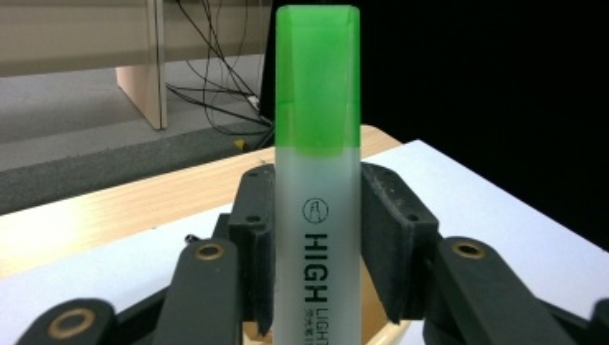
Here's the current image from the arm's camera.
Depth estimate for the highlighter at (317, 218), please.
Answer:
About 90 millimeters
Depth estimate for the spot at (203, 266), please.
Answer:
About 65 millimeters
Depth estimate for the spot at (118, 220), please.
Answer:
About 340 millimeters
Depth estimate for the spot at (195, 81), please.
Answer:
About 2165 millimeters
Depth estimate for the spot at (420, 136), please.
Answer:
About 1142 millimeters
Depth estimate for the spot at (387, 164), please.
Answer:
About 471 millimeters
